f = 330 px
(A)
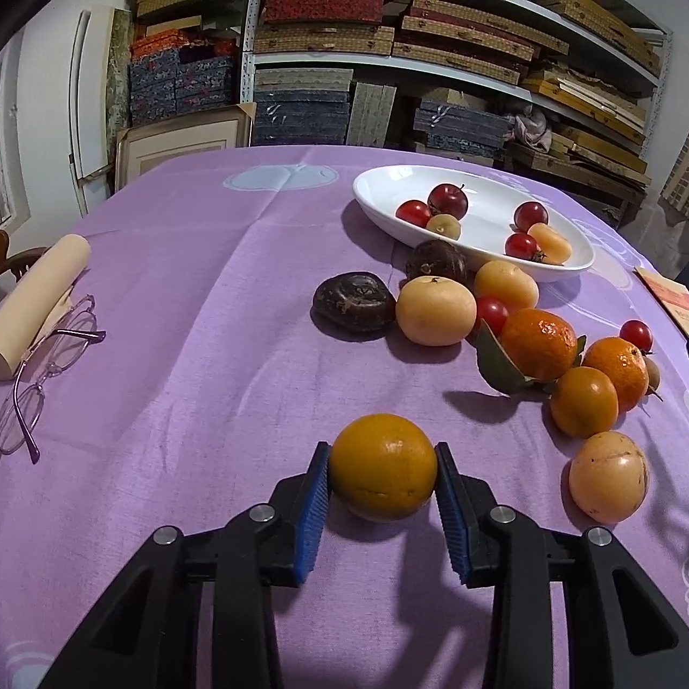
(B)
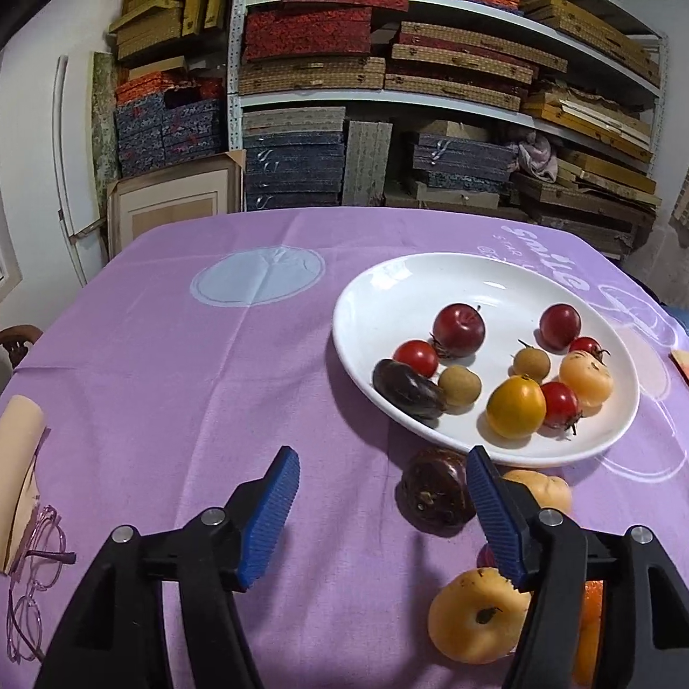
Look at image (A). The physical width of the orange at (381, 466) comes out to 3.5 centimeters.
